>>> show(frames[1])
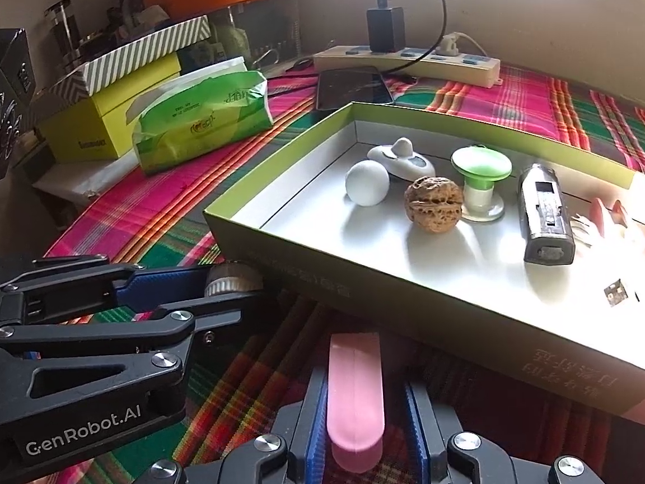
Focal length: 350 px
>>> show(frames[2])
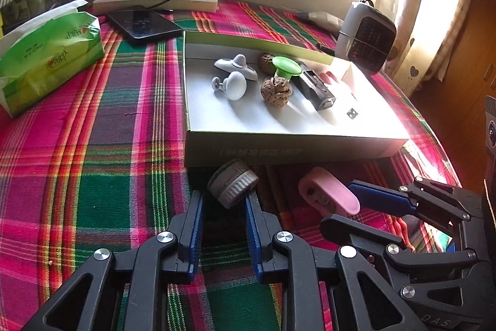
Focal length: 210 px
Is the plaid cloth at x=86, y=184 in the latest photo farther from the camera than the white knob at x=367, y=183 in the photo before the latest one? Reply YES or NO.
NO.
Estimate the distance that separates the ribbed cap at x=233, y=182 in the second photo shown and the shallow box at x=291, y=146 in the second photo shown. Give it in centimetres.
5.0 centimetres.
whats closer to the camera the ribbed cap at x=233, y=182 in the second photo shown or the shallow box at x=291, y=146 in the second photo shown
The ribbed cap.
